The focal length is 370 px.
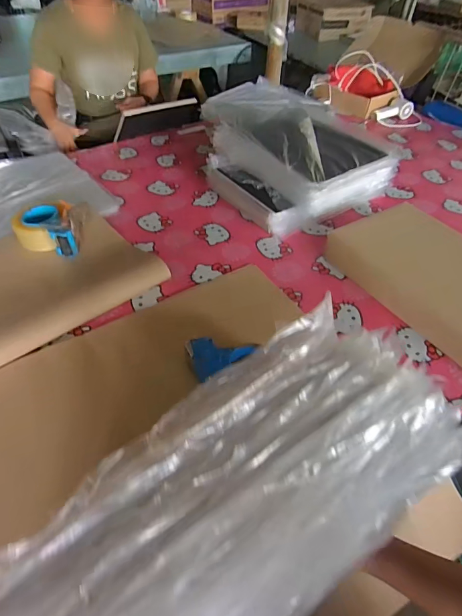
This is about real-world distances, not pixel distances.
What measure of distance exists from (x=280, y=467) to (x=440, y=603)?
347mm

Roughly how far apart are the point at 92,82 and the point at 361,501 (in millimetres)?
1564

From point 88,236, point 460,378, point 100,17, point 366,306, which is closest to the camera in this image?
point 460,378

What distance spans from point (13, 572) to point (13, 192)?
108.3 cm

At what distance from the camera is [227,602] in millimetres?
133

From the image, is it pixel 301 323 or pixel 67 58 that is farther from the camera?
pixel 67 58

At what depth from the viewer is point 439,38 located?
1.437 m

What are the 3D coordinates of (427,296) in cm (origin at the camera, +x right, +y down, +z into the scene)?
(38.7, -2.3, 73.7)

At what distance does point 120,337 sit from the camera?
691 millimetres

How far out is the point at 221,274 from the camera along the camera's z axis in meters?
0.811

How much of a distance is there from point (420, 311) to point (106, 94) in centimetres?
129.7

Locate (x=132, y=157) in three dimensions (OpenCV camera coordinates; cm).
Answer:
(-31.1, -47.5, 117.8)

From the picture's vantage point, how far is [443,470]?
0.562 feet

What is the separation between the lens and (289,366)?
0.195m

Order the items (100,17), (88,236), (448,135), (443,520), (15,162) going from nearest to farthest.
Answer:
(443,520) < (88,236) < (15,162) < (100,17) < (448,135)

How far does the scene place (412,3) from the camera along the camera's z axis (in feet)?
4.958

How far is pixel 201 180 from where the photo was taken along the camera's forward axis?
42.62 inches

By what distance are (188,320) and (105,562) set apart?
0.592 meters

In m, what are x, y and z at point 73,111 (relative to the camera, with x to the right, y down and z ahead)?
(-0.539, -0.672, 1.279)

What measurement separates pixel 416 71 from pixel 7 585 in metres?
1.910

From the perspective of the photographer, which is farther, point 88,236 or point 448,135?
point 448,135

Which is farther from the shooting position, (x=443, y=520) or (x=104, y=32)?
(x=104, y=32)

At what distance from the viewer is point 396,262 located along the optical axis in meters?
0.784
